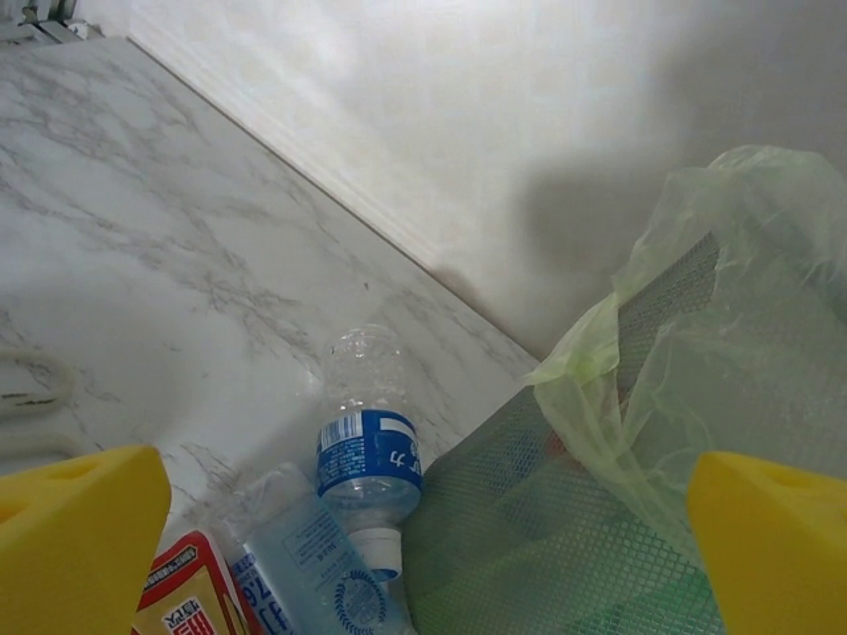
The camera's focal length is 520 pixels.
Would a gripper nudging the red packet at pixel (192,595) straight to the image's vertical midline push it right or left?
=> right
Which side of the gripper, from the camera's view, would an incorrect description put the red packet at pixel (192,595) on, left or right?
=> right
